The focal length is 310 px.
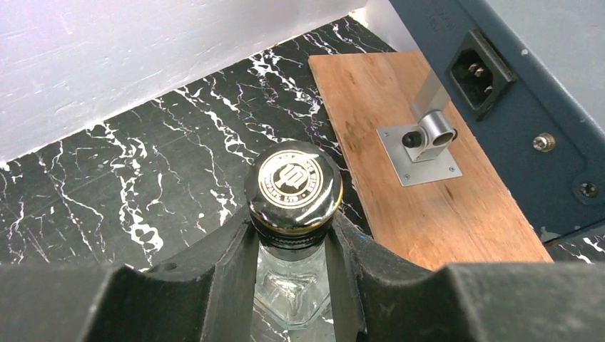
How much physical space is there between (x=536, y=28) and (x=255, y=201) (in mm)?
119

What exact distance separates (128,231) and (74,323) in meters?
0.36

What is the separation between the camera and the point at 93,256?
0.33 m

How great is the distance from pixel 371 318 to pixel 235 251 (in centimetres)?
4.4

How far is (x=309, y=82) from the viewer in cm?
51.2

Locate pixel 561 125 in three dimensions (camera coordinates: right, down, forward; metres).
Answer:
(0.085, -0.016, 0.098)

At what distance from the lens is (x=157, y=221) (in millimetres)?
355

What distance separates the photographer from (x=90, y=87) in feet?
1.23

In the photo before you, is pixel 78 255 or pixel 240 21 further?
pixel 240 21

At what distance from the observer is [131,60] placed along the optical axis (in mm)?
389

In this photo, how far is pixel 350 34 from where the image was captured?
59.7 cm

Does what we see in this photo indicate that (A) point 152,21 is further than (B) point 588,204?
Yes

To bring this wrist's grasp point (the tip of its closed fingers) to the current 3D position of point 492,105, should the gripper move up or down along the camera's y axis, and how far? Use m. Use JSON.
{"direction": "up", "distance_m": 0.045}

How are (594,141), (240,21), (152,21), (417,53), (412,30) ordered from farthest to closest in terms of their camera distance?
(417,53), (240,21), (152,21), (412,30), (594,141)

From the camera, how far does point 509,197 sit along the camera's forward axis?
1.421ft

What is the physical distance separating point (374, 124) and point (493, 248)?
22.9 cm

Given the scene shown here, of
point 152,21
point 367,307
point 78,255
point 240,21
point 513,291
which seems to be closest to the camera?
point 513,291

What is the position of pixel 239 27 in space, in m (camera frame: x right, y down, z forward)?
(-0.089, -0.228, 0.477)

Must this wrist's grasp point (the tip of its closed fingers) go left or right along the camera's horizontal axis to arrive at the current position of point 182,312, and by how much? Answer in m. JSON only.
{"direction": "left", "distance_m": 0.017}

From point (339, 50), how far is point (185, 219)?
1.332 ft

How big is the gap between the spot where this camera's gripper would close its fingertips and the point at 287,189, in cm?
5.1

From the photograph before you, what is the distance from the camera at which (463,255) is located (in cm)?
37.7

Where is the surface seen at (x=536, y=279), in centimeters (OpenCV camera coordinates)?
(2.6, 1.1, 3.3)

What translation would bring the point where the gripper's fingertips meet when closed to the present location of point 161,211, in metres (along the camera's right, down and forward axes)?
(-0.157, 0.027, 0.212)

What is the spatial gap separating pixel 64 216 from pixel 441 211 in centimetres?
45.6

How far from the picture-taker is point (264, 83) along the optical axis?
494mm

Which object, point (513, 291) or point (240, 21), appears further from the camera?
point (240, 21)
